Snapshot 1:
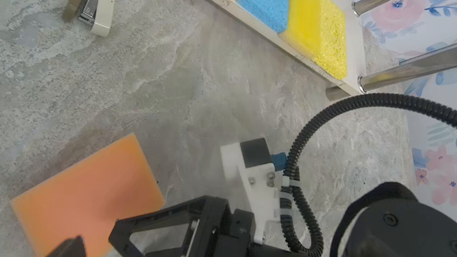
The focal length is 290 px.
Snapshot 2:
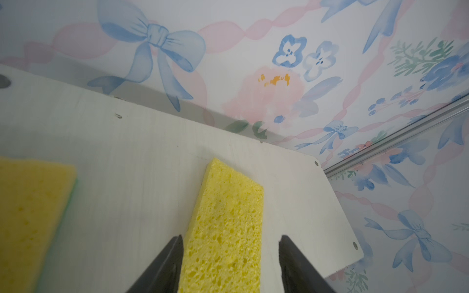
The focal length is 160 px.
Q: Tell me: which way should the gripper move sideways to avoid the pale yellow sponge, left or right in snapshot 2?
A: Right
